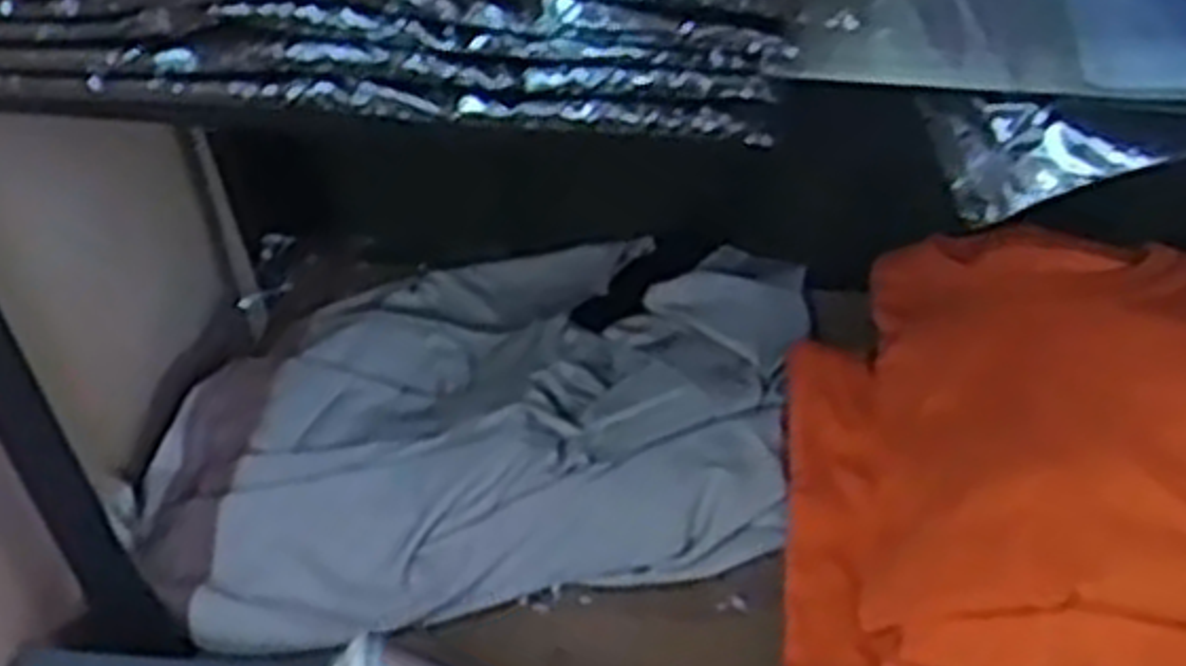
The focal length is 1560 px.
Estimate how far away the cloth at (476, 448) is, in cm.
94.6
